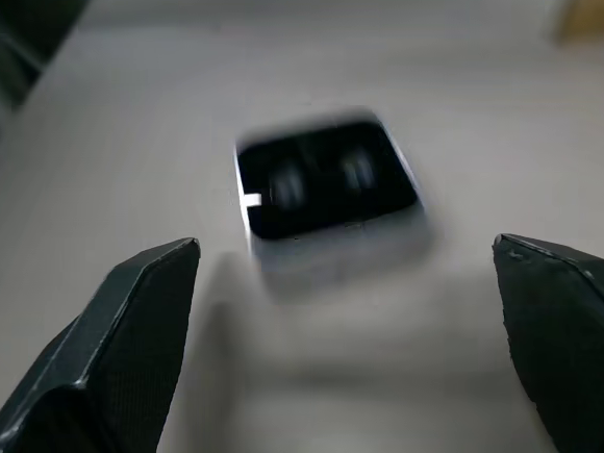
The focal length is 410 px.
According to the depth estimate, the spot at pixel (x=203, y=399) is 8.9 centimetres from the camera.
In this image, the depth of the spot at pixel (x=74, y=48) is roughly 18.9 centimetres.
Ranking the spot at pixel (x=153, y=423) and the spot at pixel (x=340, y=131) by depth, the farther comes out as the spot at pixel (x=340, y=131).
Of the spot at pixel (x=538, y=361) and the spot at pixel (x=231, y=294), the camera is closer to the spot at pixel (x=538, y=361).
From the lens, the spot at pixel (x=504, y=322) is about 9.2 centimetres away.
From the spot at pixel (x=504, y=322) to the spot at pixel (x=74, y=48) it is 20.7 centimetres.
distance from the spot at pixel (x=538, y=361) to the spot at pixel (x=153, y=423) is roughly 7.0 centimetres
